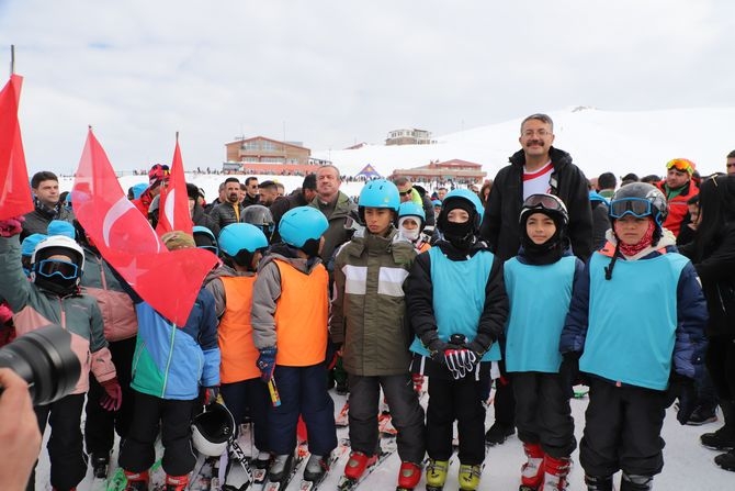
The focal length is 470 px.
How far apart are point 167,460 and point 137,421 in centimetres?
31

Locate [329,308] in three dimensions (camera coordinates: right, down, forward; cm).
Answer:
(-28, 46, 346)

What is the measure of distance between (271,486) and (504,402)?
1911 millimetres

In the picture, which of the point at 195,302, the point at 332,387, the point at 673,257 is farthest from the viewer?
the point at 332,387

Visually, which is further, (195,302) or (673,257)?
(195,302)

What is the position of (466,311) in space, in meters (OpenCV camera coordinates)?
(0.64, 0.42, 2.99)

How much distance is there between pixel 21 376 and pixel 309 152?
7778 cm

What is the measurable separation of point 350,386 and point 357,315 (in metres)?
0.52

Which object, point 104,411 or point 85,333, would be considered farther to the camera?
point 104,411

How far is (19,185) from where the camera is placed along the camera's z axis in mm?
2445

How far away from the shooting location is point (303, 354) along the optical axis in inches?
125

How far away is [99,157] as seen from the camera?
313 centimetres

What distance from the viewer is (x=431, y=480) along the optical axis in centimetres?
308

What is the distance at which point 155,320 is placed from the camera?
2994 millimetres

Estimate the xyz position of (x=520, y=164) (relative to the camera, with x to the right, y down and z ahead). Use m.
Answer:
(1.25, -0.66, 3.79)

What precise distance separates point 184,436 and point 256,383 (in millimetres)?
595

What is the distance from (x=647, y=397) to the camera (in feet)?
8.25

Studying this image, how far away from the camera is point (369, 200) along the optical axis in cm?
330

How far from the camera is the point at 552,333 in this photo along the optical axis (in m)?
2.86

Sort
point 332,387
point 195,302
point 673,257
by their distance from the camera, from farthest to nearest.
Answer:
1. point 332,387
2. point 195,302
3. point 673,257

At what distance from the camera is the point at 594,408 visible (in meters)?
2.68

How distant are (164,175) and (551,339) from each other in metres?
4.05

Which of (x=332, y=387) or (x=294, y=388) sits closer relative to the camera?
(x=294, y=388)
